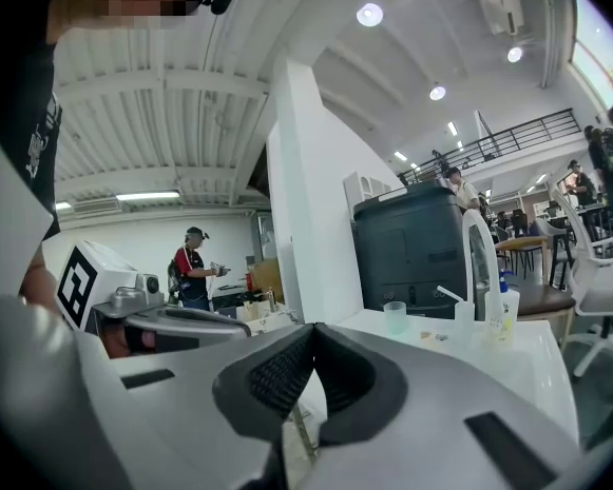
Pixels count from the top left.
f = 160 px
### Need depth of the spot at (241,193) from the camera.
3.13 metres

### Quick one: the spot at (263,248) or the spot at (443,224), which is farther out from the camera?
The spot at (263,248)

### Which is nearest the camera out of the spot at (184,293) and the cup near (397,317)?
The cup near (397,317)

